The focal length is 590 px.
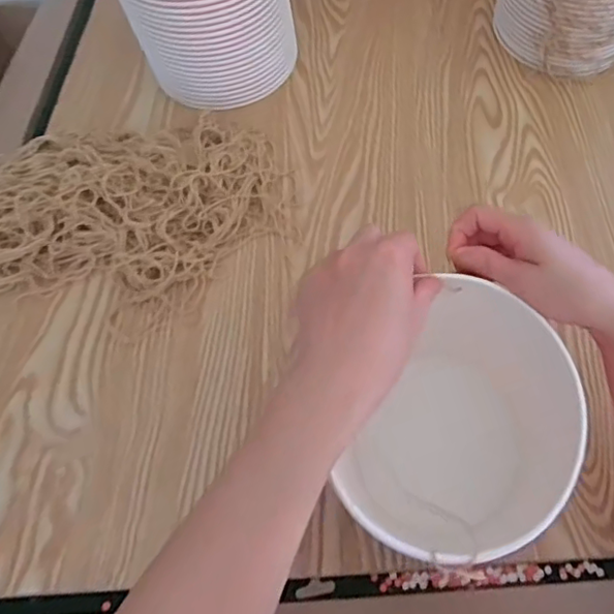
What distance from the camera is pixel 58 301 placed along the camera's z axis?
59.1 cm

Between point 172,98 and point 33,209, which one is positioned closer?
point 33,209

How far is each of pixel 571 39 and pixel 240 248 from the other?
0.408m

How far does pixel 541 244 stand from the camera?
371 millimetres

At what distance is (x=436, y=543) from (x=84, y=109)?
21.16 inches

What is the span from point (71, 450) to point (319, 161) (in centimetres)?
32.5

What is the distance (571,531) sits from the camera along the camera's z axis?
1.542ft

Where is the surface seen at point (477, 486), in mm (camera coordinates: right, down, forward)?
(134, 130, 484)

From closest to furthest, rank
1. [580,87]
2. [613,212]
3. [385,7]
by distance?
[613,212] → [580,87] → [385,7]

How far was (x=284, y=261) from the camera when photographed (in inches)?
22.74

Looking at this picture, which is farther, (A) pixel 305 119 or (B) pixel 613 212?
(A) pixel 305 119

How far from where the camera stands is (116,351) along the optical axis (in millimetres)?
566

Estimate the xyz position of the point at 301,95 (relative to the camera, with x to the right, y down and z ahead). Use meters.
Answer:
(-0.006, -0.242, 0.651)

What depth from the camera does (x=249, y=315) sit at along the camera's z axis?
0.567 meters

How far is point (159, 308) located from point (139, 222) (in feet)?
0.260

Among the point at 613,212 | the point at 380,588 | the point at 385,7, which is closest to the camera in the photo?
the point at 380,588

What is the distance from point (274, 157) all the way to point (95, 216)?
17.5 cm

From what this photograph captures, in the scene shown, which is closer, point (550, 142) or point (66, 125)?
point (550, 142)

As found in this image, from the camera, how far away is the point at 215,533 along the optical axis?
1.036 ft

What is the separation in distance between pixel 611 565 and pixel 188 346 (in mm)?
377

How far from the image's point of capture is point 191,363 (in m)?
0.561

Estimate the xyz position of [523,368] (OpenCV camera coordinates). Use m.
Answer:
(0.176, 0.046, 0.480)

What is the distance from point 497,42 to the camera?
0.641m
